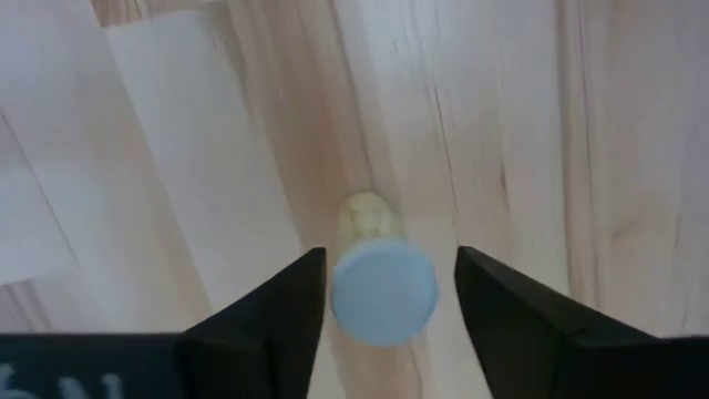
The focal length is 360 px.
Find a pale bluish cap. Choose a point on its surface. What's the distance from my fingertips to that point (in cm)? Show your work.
Where the fingertips would meet: at (394, 264), depth ≈ 10.9 cm
Pale bluish cap: at (384, 289), depth ≈ 8.6 cm
Forward = object depth - fingertip depth = 8.6 - 10.9 = -2.3 cm
Right of the fingertips ≈ -0.4 cm
Down from the fingertips ≈ 0.2 cm
Total distance = sqrt(forward^2 + right^2 + down^2) = sqrt((-2.3)^2 + (-0.4)^2 + 0.2^2) = 2.3 cm
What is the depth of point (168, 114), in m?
0.131
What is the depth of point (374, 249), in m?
0.084
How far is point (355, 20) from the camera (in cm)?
12.7
